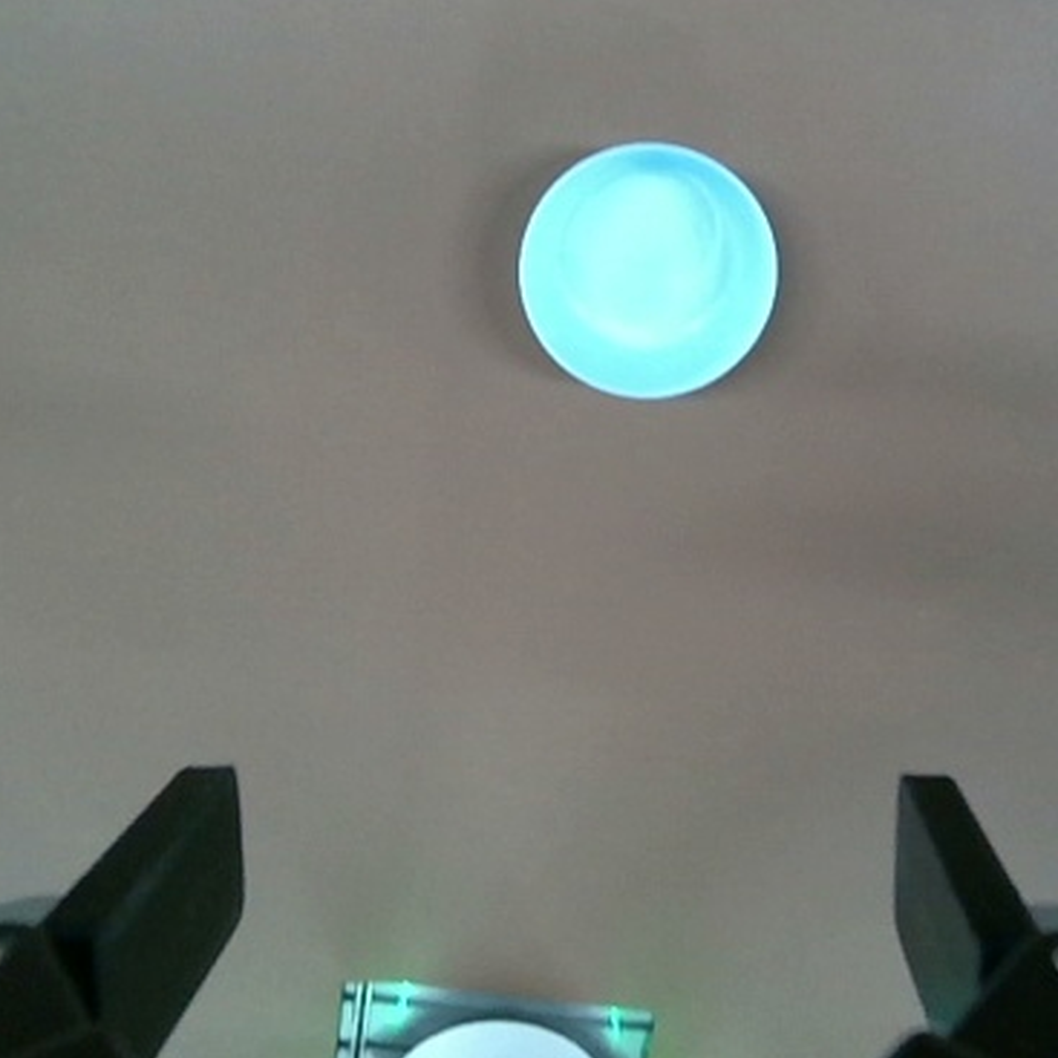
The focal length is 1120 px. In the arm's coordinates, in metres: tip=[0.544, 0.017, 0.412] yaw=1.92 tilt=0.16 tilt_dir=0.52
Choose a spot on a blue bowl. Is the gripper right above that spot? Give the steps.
Blue bowl: at (647, 266)
Where the gripper would land: (599, 290)
Error right in the picture: about 0.024 m
Error up in the picture: about 0.011 m
Picture right, in the arm's axes = (cos(yaw), sin(yaw)) = (cos(1.92), sin(1.92)) = (-0.342, 0.940)
Picture up, in the arm's axes = (-sin(yaw), cos(yaw)) = (-0.940, -0.342)
Move = error right * picture right + error up * picture up = 0.024 * (-0.342, 0.940) + 0.011 * (-0.940, -0.342) = (-0.019, 0.019) m
Target = tip + move = (0.544, 0.017) + (-0.019, 0.019) = (0.525, 0.036) m
Distance to move = sqrt((-0.019)^2 + 0.019^2) = 0.027 m
Lined up (within 0.02 m)? 0.027 >= 0.02, so no
